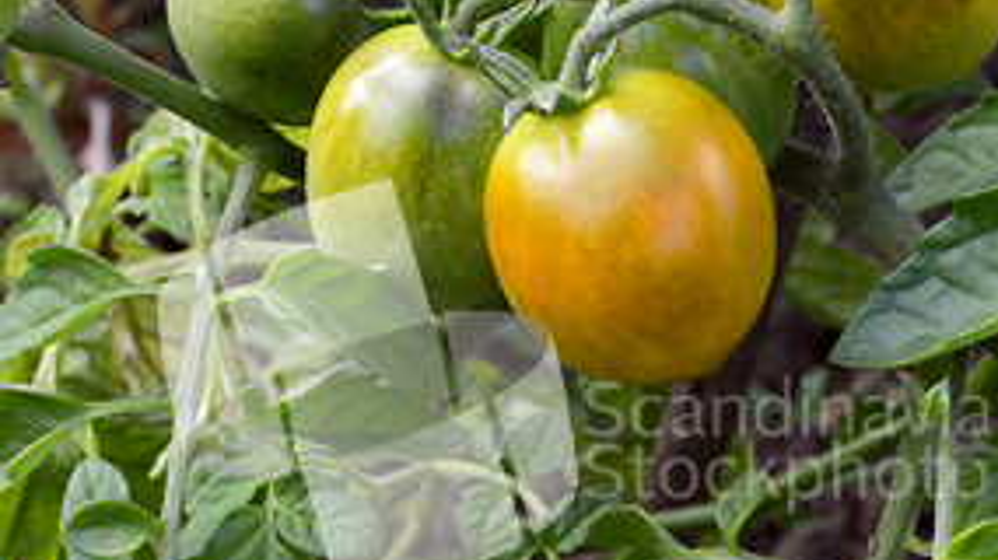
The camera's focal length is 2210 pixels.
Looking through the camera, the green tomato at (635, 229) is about 0.39 metres away.
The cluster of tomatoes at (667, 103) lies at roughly 0.40 metres from the camera.
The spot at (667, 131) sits 0.39 metres from the camera.
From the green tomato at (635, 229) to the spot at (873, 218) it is 0.07 metres.
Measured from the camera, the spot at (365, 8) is 0.45 metres away.
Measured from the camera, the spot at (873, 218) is 0.44 metres away.
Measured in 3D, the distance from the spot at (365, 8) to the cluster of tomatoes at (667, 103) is 0.08 metres.
